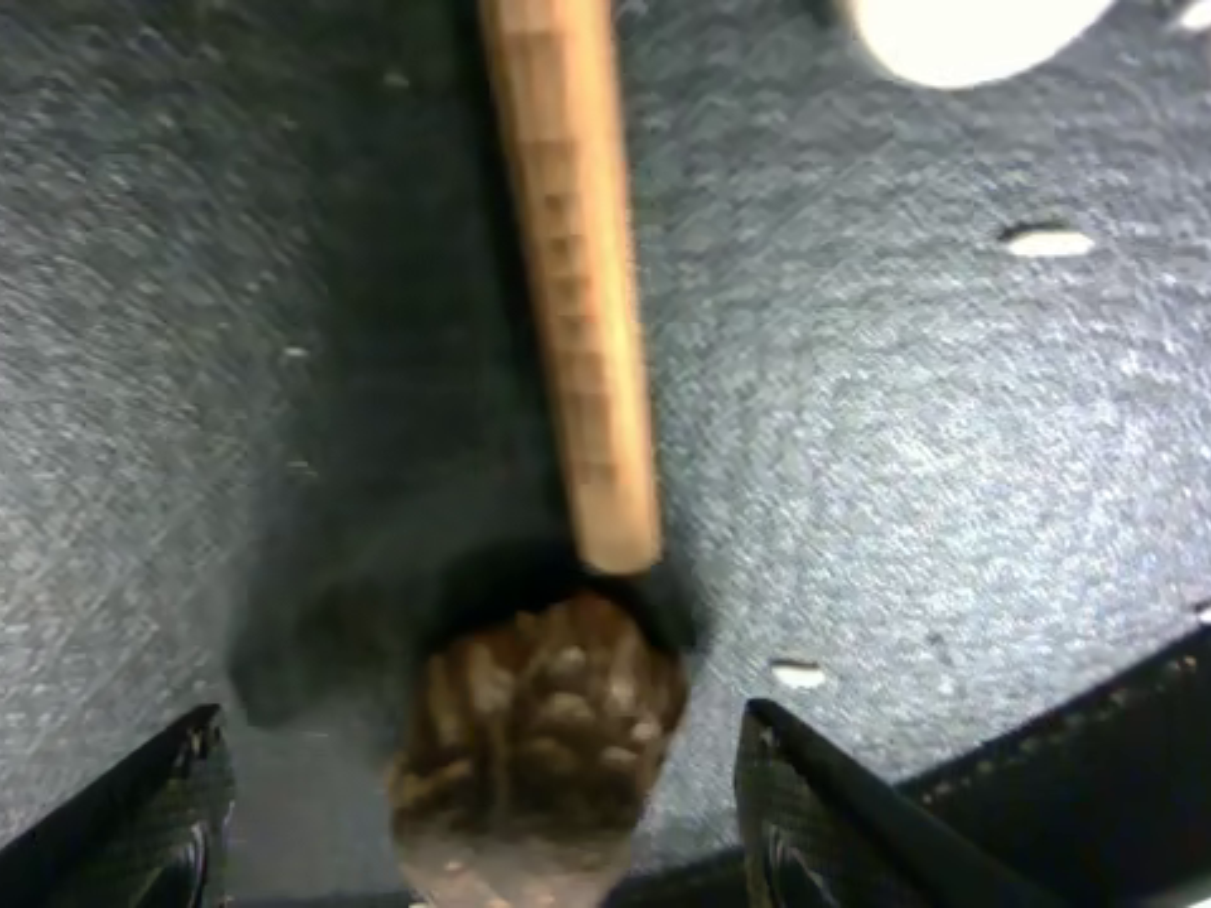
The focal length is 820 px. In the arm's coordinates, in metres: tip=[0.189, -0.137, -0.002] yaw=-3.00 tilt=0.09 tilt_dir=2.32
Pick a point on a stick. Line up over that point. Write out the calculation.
Stick: at (571, 278)
Where the gripper would land: (483, 745)
Error right in the image: about 0.007 m
Error up in the image: about 0.056 m
Image right, in the arm's axes = (cos(yaw), sin(yaw)) = (cos(-3.00), sin(-3.00)) = (-0.990, -0.141)
Image up, in the arm's axes = (-sin(yaw), cos(yaw)) = (0.141, -0.990)
Move = error right * image right + error up * image up = 0.007 * (-0.990, -0.141) + 0.056 * (0.141, -0.990) = (0.001, -0.056) m
Target = tip + move = (0.189, -0.137) + (0.001, -0.056) = (0.190, -0.193) m
Length of the move = sqrt(0.001^2 + (-0.056)^2) = 0.056 m
Lined up before moving (within 0.02 m)? 0.056 >= 0.02, so no
